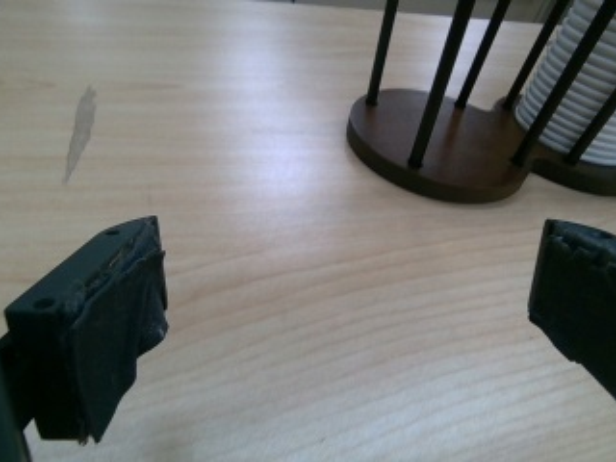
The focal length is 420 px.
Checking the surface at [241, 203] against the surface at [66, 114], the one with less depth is the surface at [241, 203].
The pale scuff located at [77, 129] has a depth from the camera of 21.2 cm.
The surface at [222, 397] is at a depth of 12.5 cm.
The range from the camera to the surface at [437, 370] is 14.2 cm.
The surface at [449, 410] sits 13.2 cm from the camera.
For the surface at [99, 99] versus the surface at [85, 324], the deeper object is the surface at [99, 99].
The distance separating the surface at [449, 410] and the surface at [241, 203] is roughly 11.8 cm.
